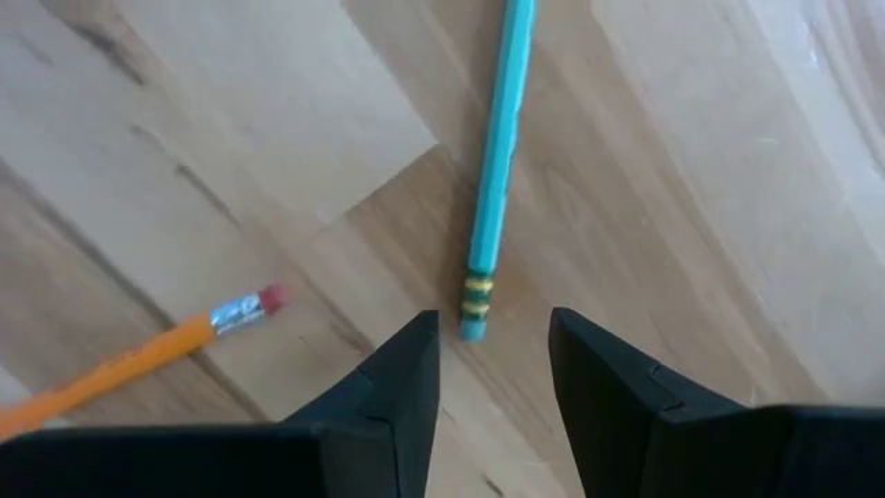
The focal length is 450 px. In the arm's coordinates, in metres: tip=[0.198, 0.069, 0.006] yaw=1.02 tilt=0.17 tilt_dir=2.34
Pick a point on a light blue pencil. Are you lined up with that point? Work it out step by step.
Light blue pencil: pixel (474, 329)
Where the gripper would land: (484, 306)
Offset right in the image: about -0.002 m
Offset up in the image: about -0.007 m
Image right, in the arm's axes = (cos(yaw), sin(yaw)) = (cos(1.02), sin(1.02)) = (0.523, 0.852)
Image up, in the arm's axes = (-sin(yaw), cos(yaw)) = (-0.852, 0.523)
Move = offset right * image right + offset up * image up = -0.002 * (0.523, 0.852) + (-0.007) * (-0.852, 0.523) = (0.005, -0.005) m
New position = tip + move = (0.198, 0.069) + (0.005, -0.005) = (0.203, 0.064) m
Distance to move = sqrt(0.005^2 + (-0.005)^2) = 0.007 m
Lined up (within 0.02 m)? 0.007 < 0.02, so yes
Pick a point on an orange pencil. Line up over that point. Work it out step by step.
Orange pencil: pixel (176, 343)
Where the gripper would land: (484, 306)
Offset right in the image: about -0.084 m
Offset up in the image: about -0.008 m
Image right, in the arm's axes = (cos(yaw), sin(yaw)) = (cos(1.02), sin(1.02)) = (0.523, 0.852)
Image up, in the arm's axes = (-sin(yaw), cos(yaw)) = (-0.852, 0.523)
Move = offset right * image right + offset up * image up = -0.084 * (0.523, 0.852) + (-0.008) * (-0.852, 0.523) = (-0.037, -0.076) m
New position = tip + move = (0.198, 0.069) + (-0.037, -0.076) = (0.161, -0.007) m
Distance to move = sqrt((-0.037)^2 + (-0.076)^2) = 0.085 m
Lined up to begin with (within 0.02 m)? 0.085 >= 0.02, so no
